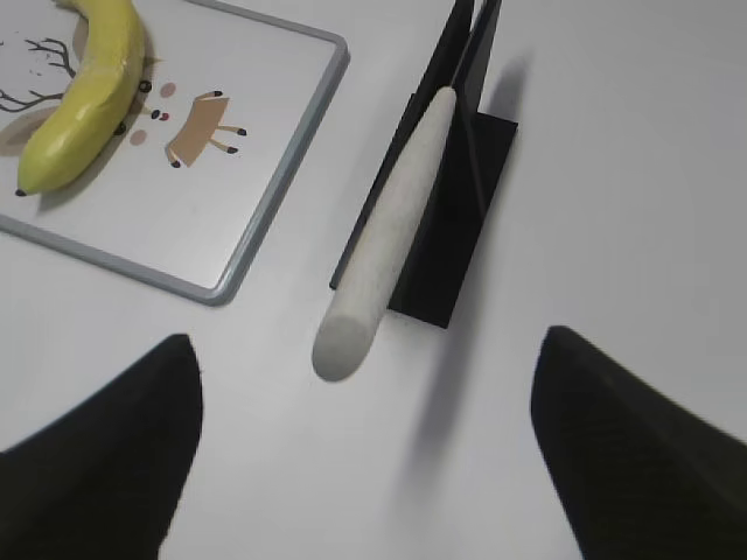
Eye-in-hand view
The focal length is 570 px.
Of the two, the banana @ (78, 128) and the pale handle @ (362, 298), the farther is the banana.
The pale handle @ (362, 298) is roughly 1.8 cm across.
